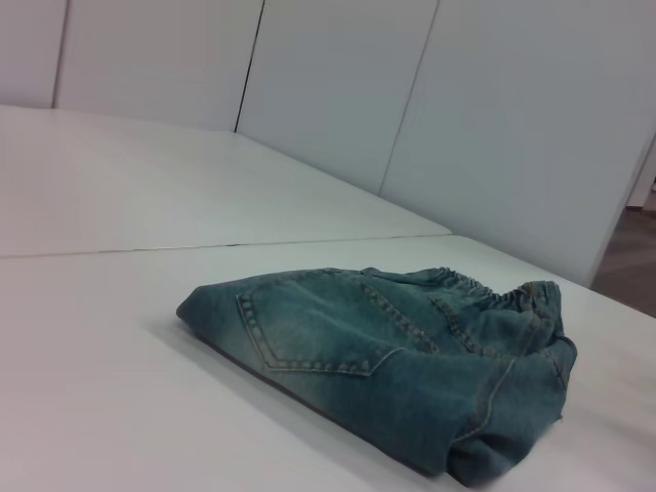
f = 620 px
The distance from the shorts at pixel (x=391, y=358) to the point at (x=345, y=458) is 65 mm.
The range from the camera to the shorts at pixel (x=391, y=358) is 382 mm.
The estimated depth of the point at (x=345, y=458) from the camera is 353 mm.
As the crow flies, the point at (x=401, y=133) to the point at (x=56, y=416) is 891 mm.
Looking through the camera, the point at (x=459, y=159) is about 1043 mm away.
